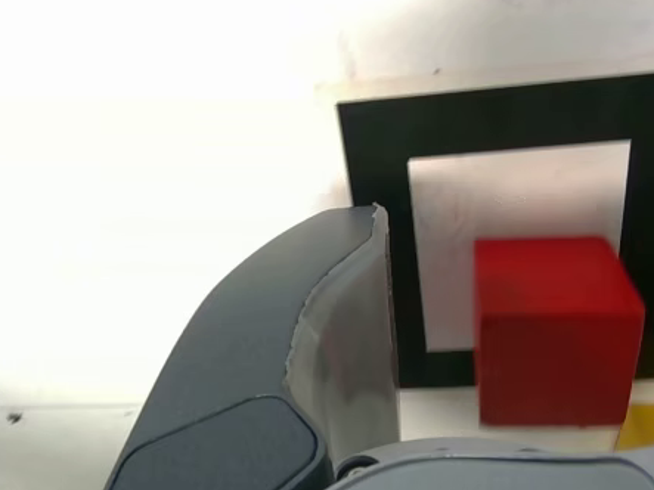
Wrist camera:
The red cube located at (557,328) is how far from the camera?
The red cube located at (557,328) is at a depth of 13.8 centimeters.
The red cube located at (557,328) from the spot at pixel (521,353), distance?
The 3D distance between the red cube located at (557,328) and the spot at pixel (521,353) comes to 1.1 centimeters.
The spot at pixel (535,292) to the spot at pixel (427,83), how far?
Measured point to point, the spot at pixel (535,292) and the spot at pixel (427,83) are 6.2 centimeters apart.
Looking at this photo, is the spot at pixel (535,292) farther from the camera than the spot at pixel (490,219)?
No.
which of the spot at pixel (414,292) and the spot at pixel (427,83) does the camera see from farther away
Measured from the camera, the farther of the spot at pixel (414,292) and the spot at pixel (427,83) is the spot at pixel (414,292).
Estimate depth: the spot at pixel (300,151).
From where the picture was taken, the spot at pixel (300,151) is about 16.8 centimeters away.
